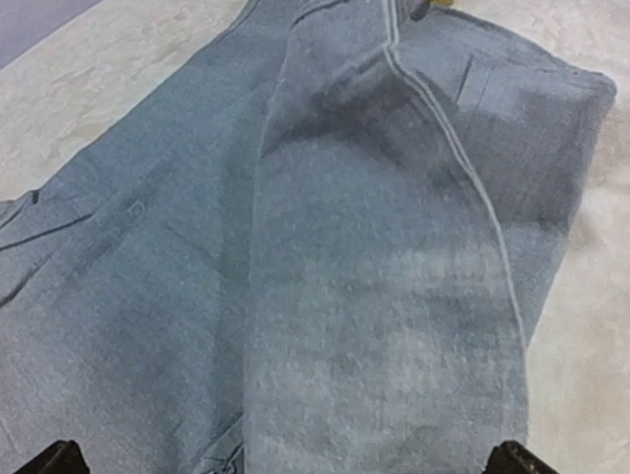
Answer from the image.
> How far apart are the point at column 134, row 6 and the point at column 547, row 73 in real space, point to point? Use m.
0.435
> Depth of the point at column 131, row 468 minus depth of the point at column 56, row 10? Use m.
-0.278
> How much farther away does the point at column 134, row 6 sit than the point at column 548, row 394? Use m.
0.263
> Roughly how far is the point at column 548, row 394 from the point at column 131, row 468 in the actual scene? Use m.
0.210
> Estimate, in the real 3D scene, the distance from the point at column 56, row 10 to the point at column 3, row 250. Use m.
0.356
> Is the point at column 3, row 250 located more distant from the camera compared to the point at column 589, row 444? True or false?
True.
